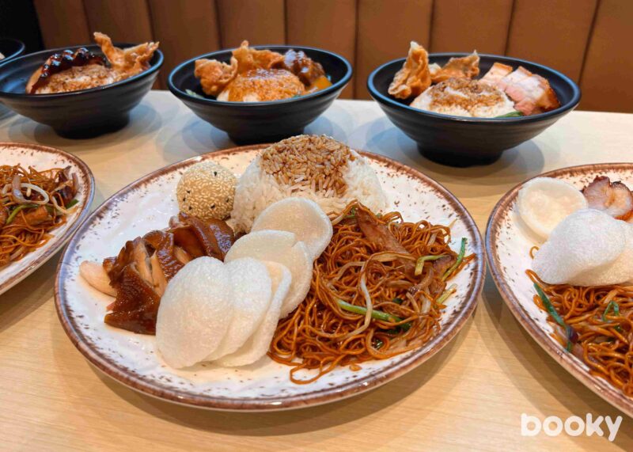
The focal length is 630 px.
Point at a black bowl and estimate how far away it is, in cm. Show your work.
Position in the image: (465, 129)
Opposite edges: (388, 116), (578, 104)
Size in the image = sqrt((578 - 388)^2 + (116 - 104)^2) = 190 px
True size ≈ 17.1 cm
Depth = focal length * true size / size in the image = 630 * 17.1 / 190 = 56.7 cm
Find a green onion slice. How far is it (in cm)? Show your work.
Position in the image: (373, 313)
Opposite edges: (336, 302), (410, 325)
Size in the image = sqrt((410 - 336)^2 + (325 - 302)^2) = 77 px
True size ≈ 5.0 cm
Depth = focal length * true size / size in the image = 630 * 5.0 / 77 = 40.9 cm
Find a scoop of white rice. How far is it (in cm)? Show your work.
Position in the image: (297, 184)
Opposite edges: (236, 189), (373, 172)
Size in the image = sqrt((373 - 236)^2 + (189 - 172)^2) = 138 px
True size ≈ 11.5 cm
Depth = focal length * true size / size in the image = 630 * 11.5 / 138 = 52.5 cm
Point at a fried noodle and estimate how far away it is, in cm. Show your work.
Position in the image: (369, 292)
Opposite edges: (284, 363), (449, 230)
Size in the image = sqrt((449 - 284)^2 + (363 - 230)^2) = 212 px
True size ≈ 14.0 cm
Depth = focal length * true size / size in the image = 630 * 14.0 / 212 = 41.6 cm
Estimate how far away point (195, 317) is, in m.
0.360
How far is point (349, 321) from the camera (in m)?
0.411
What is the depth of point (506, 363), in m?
0.402
